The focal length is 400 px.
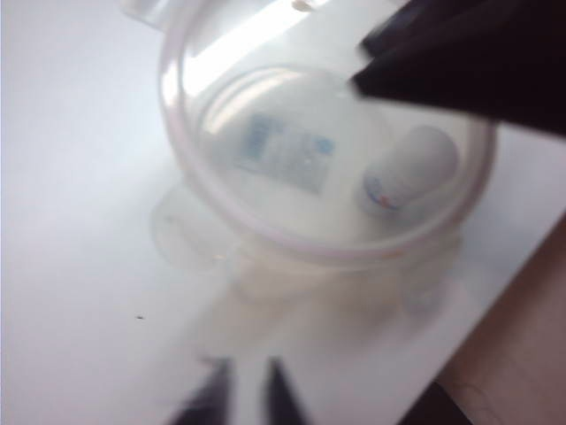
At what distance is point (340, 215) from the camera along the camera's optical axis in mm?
254

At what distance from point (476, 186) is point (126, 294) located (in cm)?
18.6

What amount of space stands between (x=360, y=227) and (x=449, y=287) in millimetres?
69

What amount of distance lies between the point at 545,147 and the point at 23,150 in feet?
1.14

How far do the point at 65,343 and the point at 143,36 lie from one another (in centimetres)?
18.9

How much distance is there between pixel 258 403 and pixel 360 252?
0.370 ft

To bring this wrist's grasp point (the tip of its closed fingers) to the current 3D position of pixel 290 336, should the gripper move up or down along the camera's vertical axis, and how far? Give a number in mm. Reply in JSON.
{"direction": "down", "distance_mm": 32}

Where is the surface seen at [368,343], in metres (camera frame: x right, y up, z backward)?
(0.046, -0.077, -0.239)

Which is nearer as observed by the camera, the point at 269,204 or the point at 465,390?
the point at 269,204

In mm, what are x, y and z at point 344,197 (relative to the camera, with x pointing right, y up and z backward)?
(35, 10, -258)

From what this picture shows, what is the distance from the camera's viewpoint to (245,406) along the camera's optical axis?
217 millimetres

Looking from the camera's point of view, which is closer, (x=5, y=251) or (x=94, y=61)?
(x=5, y=251)

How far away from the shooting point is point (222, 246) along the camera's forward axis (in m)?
0.23

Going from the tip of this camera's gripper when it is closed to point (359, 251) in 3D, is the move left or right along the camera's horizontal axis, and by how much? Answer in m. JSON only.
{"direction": "right", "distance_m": 0.037}

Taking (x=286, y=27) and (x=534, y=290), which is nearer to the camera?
(x=286, y=27)

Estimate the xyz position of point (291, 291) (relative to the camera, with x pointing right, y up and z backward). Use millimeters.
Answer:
(0, -46, -237)

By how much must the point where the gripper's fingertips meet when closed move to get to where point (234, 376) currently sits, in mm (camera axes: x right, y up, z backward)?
(-21, -51, -125)

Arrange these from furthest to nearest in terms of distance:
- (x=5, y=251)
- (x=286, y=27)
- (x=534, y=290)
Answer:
1. (x=534, y=290)
2. (x=286, y=27)
3. (x=5, y=251)

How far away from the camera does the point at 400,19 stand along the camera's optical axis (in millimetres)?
135

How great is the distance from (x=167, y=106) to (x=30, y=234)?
117 mm

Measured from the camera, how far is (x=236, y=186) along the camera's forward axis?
0.25 m

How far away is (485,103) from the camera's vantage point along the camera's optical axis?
117mm

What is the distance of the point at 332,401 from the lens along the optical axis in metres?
0.23

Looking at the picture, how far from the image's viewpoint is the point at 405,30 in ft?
0.42

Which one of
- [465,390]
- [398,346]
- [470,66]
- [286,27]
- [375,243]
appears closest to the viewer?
[470,66]

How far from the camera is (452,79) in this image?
12.0cm

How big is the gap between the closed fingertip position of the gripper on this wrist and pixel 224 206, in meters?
0.08
